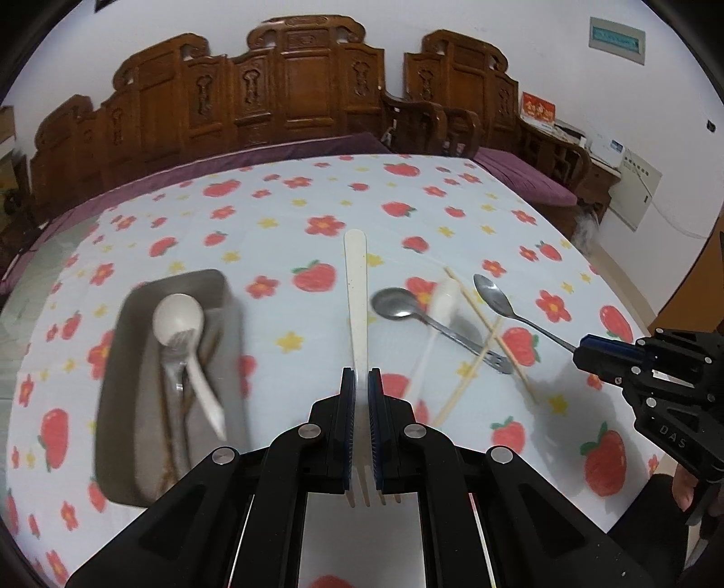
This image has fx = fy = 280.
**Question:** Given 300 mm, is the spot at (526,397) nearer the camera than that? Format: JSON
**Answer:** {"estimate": true}

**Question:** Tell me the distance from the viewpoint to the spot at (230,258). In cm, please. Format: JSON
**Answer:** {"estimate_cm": 32.8}

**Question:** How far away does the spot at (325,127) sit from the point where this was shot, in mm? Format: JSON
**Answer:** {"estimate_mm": 1035}

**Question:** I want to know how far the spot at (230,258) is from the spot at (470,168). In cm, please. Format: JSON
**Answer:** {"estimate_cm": 60.6}

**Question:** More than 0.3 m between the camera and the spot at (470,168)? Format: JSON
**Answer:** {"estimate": true}

